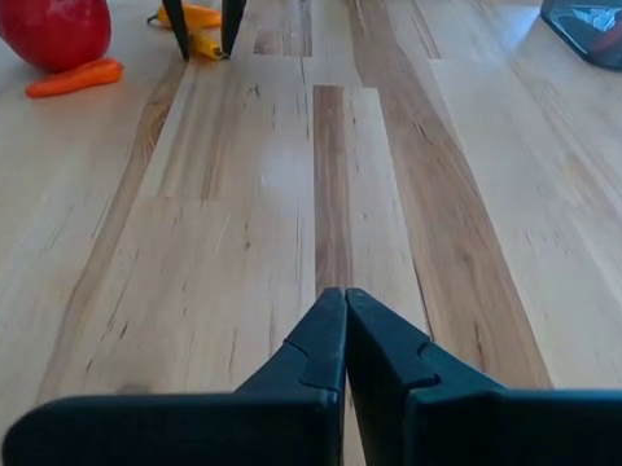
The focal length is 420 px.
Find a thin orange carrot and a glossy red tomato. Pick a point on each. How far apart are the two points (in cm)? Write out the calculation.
Thin orange carrot: pixel (97, 73), depth ≈ 26.1 cm
Glossy red tomato: pixel (53, 31), depth ≈ 24.0 cm
Difference in the image plane ≈ 2.2 cm
Depth difference = 26.1 - 24.0 = 2.1 cm
Straight-line distance = sqrt(difference in the image plane^2 + depth difference^2) = sqrt(2.2^2 + 2.1^2) = 3.0 cm
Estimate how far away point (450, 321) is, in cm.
17.0
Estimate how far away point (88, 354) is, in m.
0.152
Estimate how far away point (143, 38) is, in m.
0.315
